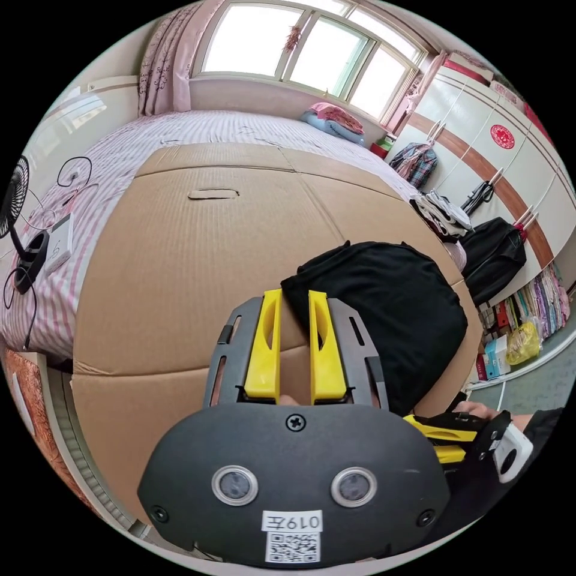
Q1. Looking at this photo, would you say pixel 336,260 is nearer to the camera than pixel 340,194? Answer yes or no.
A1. Yes.

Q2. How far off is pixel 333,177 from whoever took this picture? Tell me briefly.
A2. 64.7 cm.

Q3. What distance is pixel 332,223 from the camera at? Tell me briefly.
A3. Around 44.2 cm.

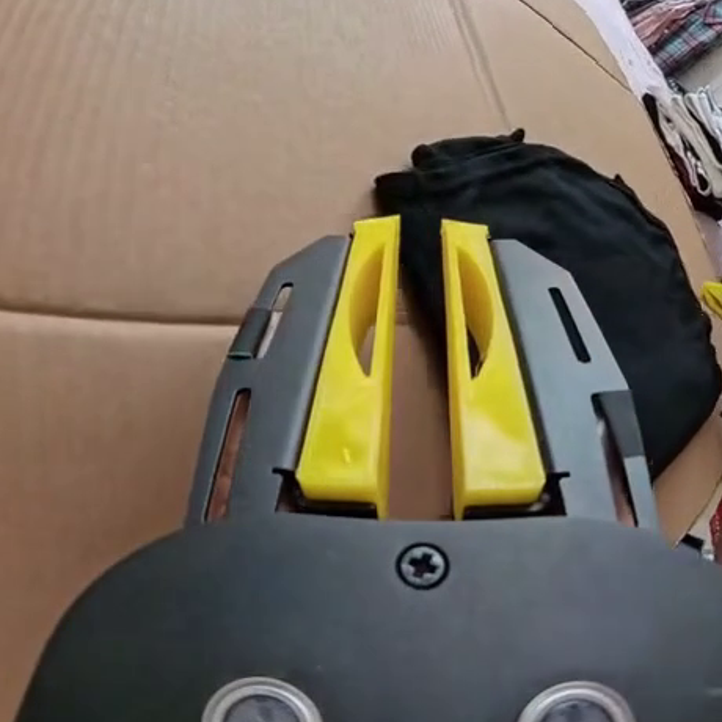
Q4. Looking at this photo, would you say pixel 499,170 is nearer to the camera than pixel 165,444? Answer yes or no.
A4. No.

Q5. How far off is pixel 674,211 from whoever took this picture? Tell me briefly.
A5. 75.8 cm.

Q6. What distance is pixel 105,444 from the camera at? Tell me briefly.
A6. Around 17.7 cm.

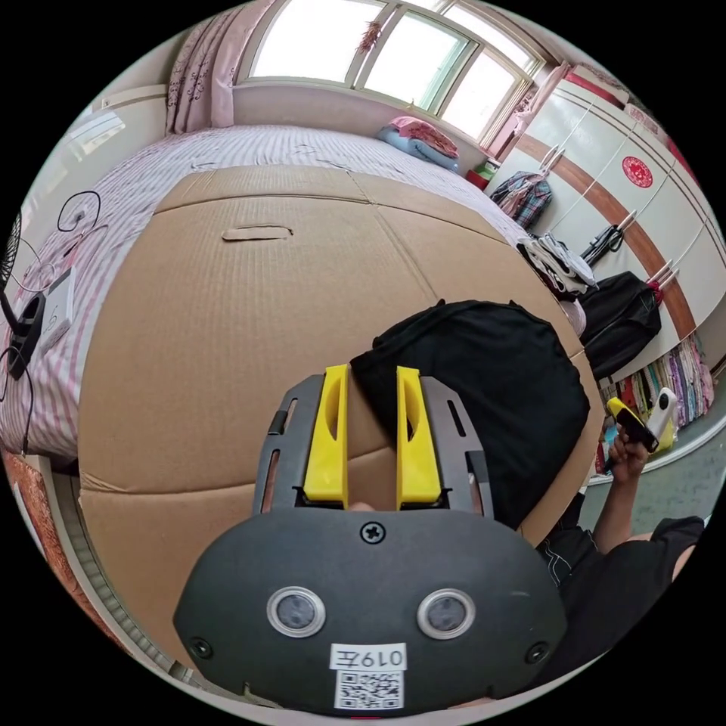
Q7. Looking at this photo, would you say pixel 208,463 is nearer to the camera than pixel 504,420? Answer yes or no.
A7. Yes.

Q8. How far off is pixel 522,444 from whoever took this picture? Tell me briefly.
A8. 27.1 cm.

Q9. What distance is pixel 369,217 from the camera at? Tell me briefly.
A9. Around 46.6 cm.

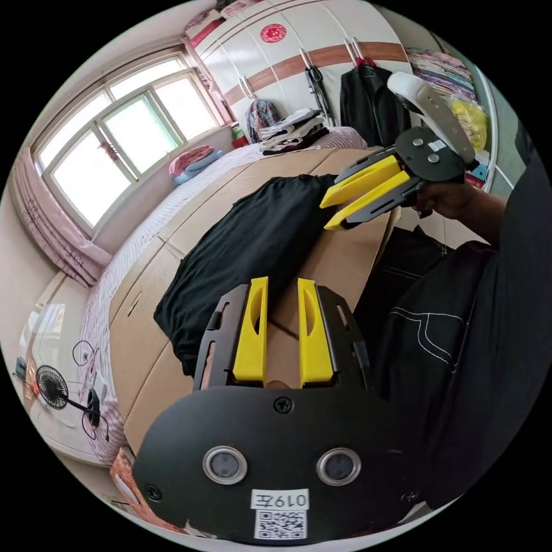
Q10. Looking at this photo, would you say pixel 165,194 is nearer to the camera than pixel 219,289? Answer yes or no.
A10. No.

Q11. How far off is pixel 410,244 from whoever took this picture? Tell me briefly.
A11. 27.4 cm.

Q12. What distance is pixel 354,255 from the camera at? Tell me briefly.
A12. Around 28.7 cm.

